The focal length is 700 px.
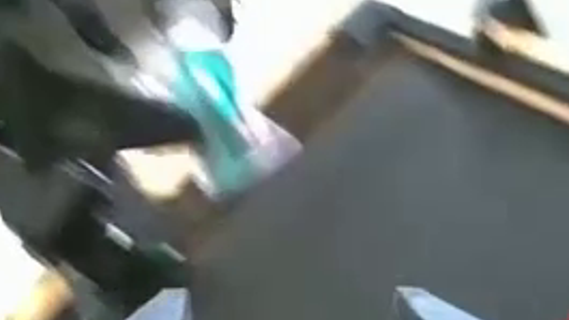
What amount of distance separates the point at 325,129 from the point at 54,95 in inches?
18.27

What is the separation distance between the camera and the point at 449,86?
2.076 ft

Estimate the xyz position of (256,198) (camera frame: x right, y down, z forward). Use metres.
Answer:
(-0.029, 0.038, 0.683)

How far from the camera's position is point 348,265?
56.7 centimetres

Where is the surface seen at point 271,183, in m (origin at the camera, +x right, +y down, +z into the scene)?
(-0.014, 0.024, 0.685)

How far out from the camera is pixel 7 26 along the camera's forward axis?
23.5 centimetres

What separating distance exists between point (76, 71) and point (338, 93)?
0.49 m

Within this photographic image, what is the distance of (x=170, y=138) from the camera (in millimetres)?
230

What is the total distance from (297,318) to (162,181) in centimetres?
26.3

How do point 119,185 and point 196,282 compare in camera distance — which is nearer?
point 196,282

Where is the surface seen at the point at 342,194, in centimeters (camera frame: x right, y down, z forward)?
(5.0, 3.1, 62.2)

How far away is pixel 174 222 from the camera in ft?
2.29

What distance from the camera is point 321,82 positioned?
0.73 metres

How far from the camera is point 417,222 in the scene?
0.56 meters

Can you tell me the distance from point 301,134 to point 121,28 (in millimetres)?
459

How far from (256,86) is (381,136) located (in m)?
0.20

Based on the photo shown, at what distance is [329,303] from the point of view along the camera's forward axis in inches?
21.74

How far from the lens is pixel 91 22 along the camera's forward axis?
0.832ft

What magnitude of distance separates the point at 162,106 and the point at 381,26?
1.716 ft
